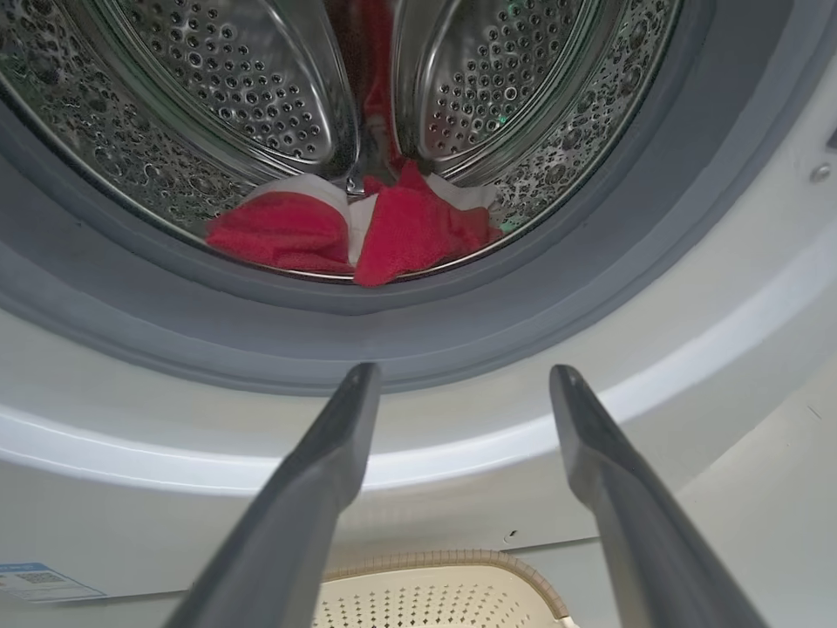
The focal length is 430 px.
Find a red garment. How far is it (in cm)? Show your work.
Location: (283, 232)
Edge pixels: (209, 224), (347, 235)
Apparent size = sqrt((347 - 209)**2 + (235 - 224)**2) = 138 px
Physical size ~ 7.4 cm
Distance from the camera = focal length * physical size / apparent size = 430 * 7.4 / 138 = 23.1 cm
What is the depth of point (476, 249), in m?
0.219
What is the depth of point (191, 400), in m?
0.191
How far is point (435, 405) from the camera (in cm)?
23.5
